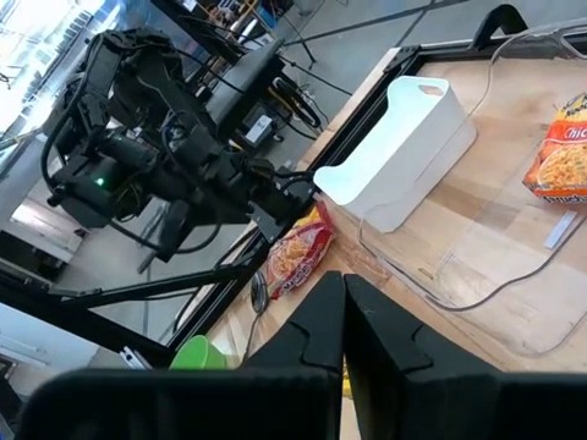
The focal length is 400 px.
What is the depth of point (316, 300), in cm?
8.4
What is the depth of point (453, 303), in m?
0.388
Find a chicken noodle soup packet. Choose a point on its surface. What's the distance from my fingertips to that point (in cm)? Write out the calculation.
Where the fingertips would meet: at (345, 290), depth ≈ 10.9 cm
Chicken noodle soup packet: at (297, 252), depth ≈ 58.1 cm
Forward = object depth - fingertip depth = 58.1 - 10.9 = 47.2 cm
Right of the fingertips ≈ -2.5 cm
Down from the fingertips ≈ 2.5 cm
Total distance = √(forward² + right² + down²) = √(47.2² + (-2.5)² + 2.5²) = 47.3 cm
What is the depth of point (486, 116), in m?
0.507
